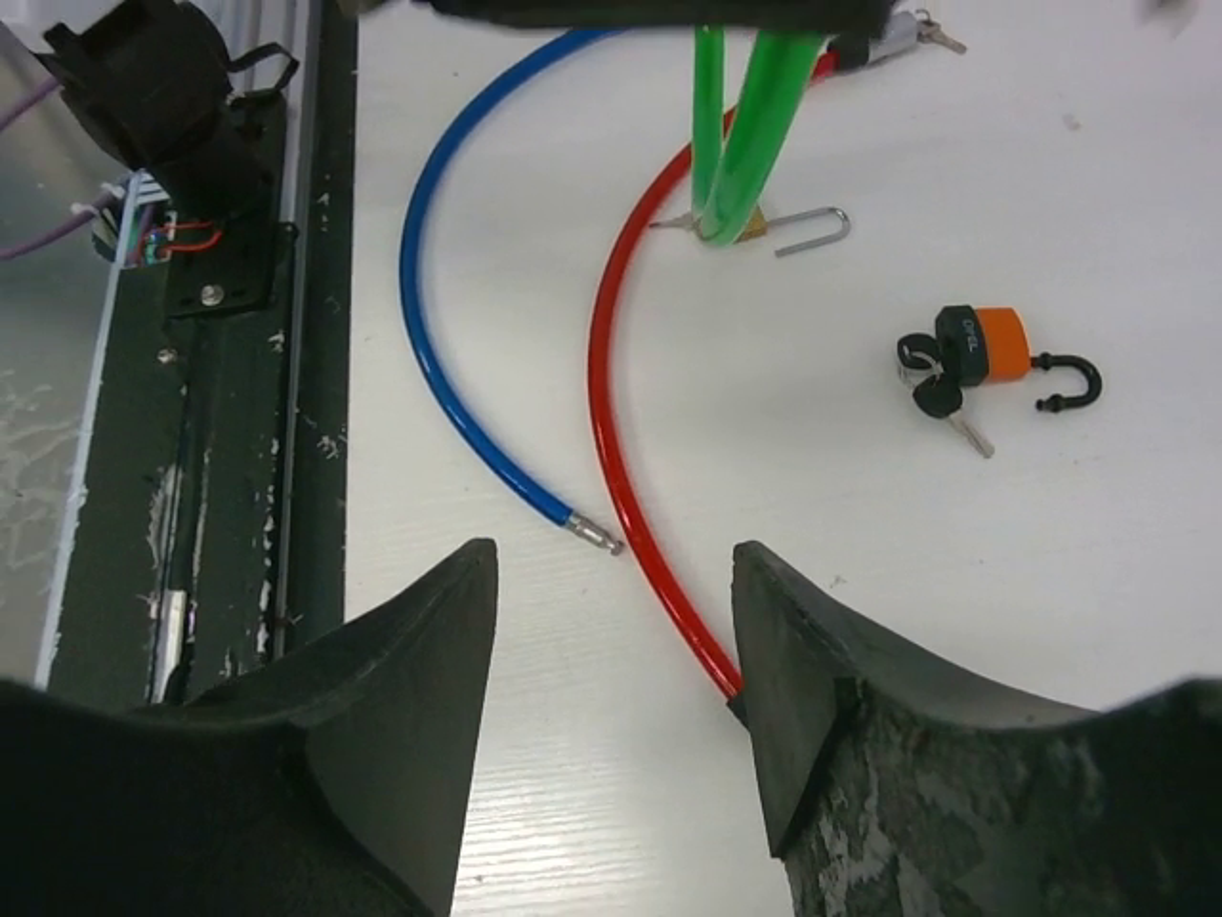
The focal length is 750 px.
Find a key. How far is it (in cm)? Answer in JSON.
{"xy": [940, 400], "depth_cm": 41.3}
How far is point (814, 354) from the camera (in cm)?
44.4
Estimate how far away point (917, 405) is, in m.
0.42
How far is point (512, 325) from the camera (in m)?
0.47
